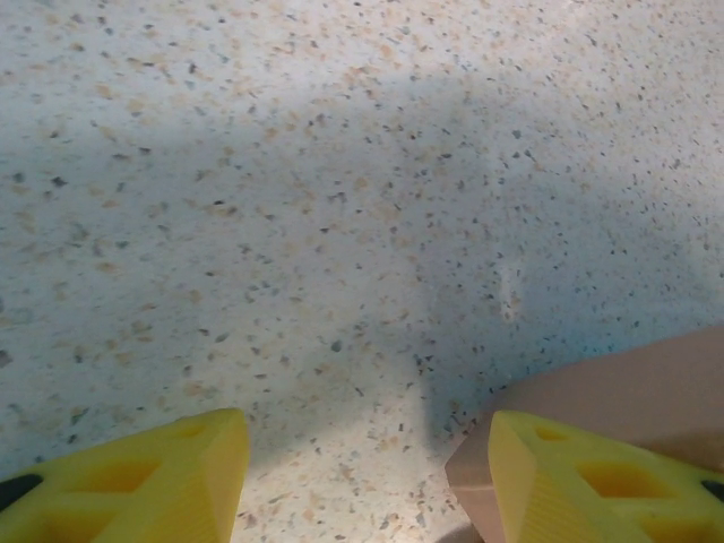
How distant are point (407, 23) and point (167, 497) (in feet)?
0.519

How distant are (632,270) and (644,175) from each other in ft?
0.161

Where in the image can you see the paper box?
(635, 385)

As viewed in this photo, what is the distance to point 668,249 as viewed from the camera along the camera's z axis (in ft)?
0.671

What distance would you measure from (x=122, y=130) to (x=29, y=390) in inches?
2.51

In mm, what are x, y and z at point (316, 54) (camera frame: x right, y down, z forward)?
(-14, -67, 137)

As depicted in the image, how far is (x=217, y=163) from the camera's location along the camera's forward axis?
0.118 m

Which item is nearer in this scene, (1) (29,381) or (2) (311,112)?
(1) (29,381)

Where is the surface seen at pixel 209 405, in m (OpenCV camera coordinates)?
(-0.038, 0.033, 0.109)

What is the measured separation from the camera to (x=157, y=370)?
105mm

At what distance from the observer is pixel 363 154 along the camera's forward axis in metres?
0.139

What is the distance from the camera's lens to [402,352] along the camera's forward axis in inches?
5.29

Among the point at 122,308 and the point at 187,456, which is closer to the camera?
the point at 187,456

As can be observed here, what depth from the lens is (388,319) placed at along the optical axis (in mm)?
134

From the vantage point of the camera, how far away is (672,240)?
0.208 m

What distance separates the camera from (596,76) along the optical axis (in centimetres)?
20.0

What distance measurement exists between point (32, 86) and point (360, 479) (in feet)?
0.422

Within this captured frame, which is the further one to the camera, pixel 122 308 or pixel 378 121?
pixel 378 121
